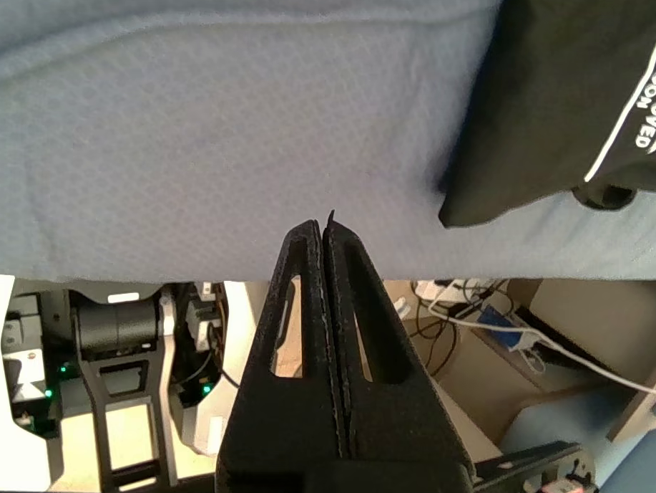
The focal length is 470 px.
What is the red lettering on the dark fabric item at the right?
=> The lettering is white, not red.
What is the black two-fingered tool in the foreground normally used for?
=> Gripping and picking up objects
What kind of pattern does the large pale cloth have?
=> A fine honeycomb-like texture
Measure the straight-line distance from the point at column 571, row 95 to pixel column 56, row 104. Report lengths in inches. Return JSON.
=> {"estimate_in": 11}
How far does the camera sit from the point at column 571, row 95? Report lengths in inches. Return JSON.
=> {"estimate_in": 11}
